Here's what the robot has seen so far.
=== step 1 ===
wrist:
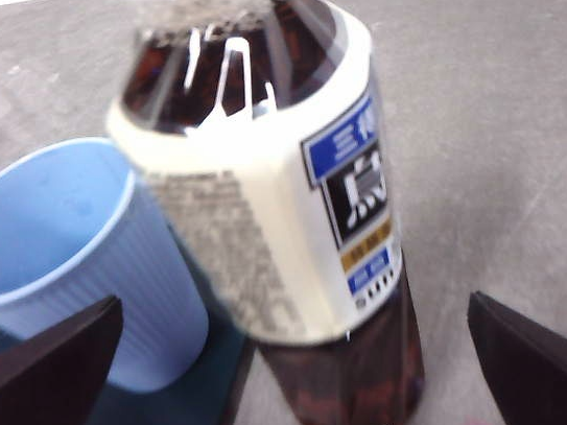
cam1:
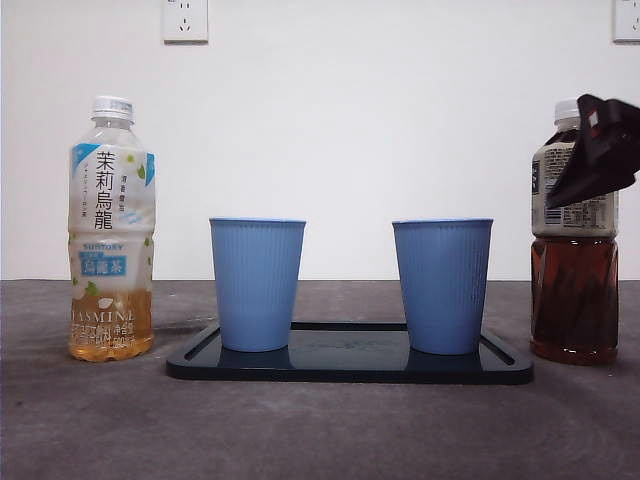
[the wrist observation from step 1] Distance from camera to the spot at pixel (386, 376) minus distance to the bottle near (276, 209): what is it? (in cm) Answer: Approx. 6.2cm
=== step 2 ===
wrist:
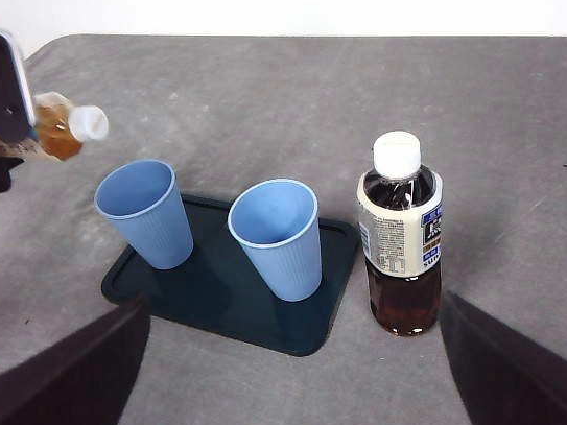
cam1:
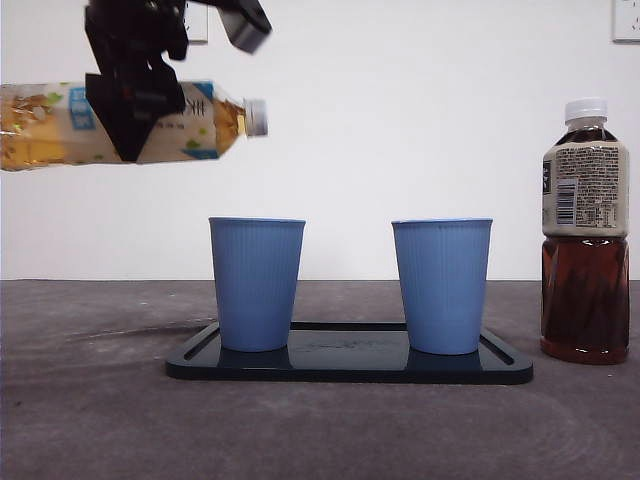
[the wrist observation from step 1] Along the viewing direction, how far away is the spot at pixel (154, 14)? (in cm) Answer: Approx. 8.9cm
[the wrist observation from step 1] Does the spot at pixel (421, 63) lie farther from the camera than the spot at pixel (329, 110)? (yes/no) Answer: Yes
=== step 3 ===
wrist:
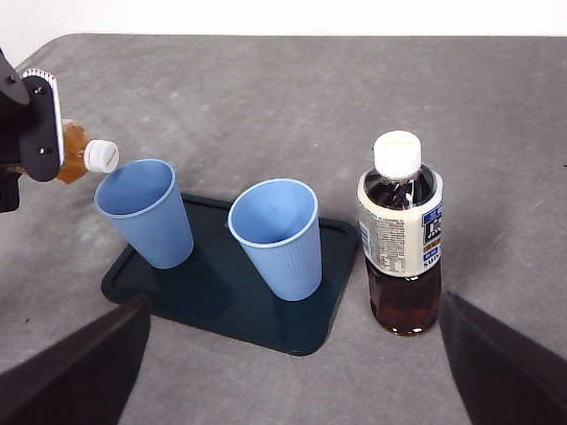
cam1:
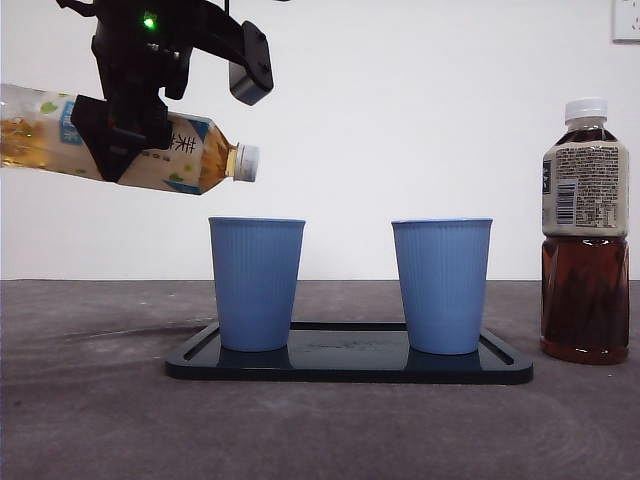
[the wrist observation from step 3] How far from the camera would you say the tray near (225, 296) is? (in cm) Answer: Approx. 49.5cm
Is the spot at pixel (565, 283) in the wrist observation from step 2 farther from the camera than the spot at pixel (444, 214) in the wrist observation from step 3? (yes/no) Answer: No
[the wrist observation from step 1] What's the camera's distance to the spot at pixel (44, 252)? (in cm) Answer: Approx. 22.5cm
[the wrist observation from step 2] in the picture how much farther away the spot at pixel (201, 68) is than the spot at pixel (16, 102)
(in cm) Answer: Approx. 54.0cm
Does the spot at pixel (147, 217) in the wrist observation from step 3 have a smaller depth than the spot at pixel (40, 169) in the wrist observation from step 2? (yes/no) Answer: Yes
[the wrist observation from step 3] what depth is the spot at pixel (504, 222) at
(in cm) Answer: Approx. 49.3cm
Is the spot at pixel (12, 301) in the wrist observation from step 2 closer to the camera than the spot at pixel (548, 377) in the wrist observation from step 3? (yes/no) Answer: No
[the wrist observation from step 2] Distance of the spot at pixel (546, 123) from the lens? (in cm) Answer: Approx. 57.6cm
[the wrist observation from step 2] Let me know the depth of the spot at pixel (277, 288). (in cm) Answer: Approx. 46.1cm
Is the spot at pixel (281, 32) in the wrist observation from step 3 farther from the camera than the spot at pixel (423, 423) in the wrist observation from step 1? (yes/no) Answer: Yes
